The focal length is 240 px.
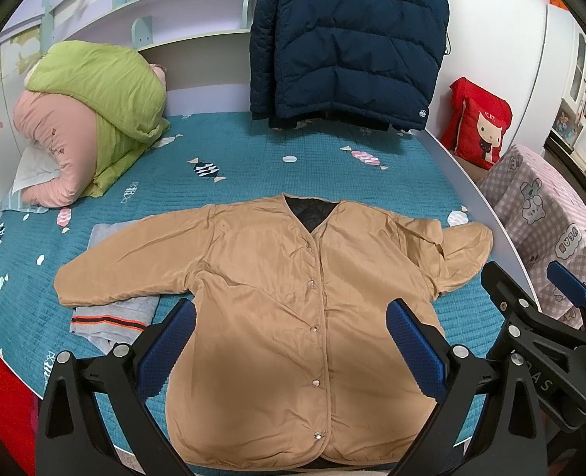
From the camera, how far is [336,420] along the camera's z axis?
255mm

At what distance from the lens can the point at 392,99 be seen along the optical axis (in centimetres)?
55.6

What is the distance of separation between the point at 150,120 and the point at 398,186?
80.3cm

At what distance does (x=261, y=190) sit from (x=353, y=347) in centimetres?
42.2

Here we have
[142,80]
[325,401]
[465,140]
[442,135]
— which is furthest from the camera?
[442,135]

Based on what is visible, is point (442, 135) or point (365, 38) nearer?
point (365, 38)

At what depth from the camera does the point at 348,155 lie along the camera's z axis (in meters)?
0.711

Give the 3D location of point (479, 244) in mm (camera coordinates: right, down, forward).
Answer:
(467, 18, 458)

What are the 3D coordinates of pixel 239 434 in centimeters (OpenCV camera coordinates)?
(-6.9, 25.7, 22.5)

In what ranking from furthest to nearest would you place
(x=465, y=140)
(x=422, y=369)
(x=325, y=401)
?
(x=465, y=140) > (x=325, y=401) > (x=422, y=369)

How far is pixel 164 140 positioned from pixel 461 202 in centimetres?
106.1

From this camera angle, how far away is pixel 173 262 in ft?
1.287

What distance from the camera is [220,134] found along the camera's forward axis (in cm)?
77.2

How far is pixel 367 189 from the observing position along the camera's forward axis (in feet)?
1.997

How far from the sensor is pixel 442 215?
56.5cm

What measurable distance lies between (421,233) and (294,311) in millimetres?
284

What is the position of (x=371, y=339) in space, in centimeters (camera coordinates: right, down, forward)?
(12.1, 15.7, 33.0)

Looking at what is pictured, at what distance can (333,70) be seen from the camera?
54.6 centimetres

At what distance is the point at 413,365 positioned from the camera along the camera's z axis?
83 mm

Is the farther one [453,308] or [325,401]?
[453,308]

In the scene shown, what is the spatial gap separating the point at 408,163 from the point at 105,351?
95.8 cm

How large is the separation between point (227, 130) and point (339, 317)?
0.749 metres
